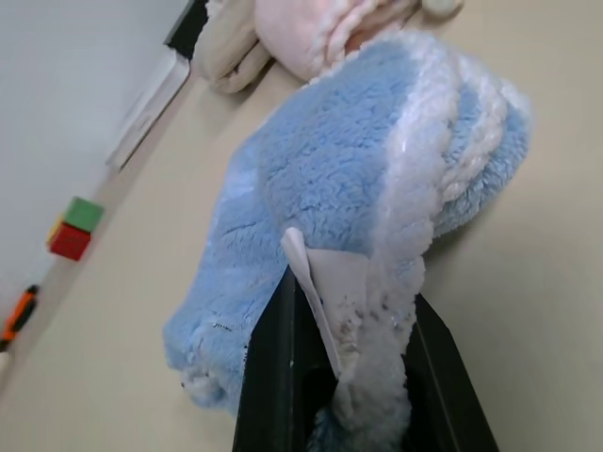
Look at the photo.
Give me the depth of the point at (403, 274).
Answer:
6.3cm, roughly.
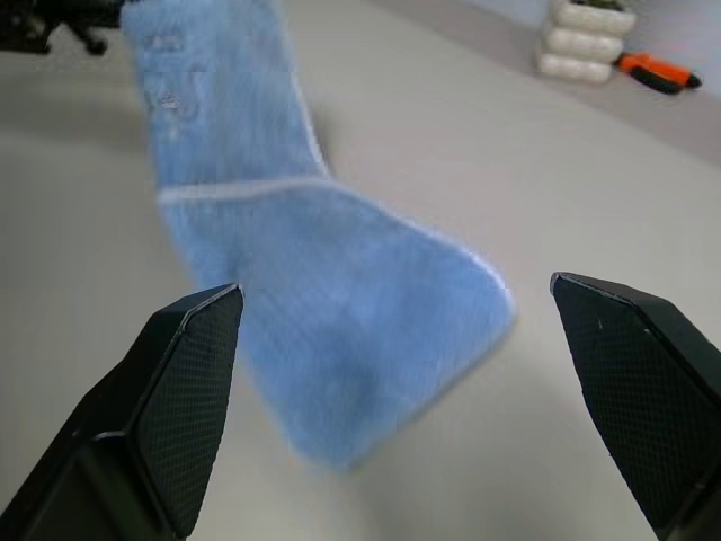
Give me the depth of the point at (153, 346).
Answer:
6.8cm, roughly.
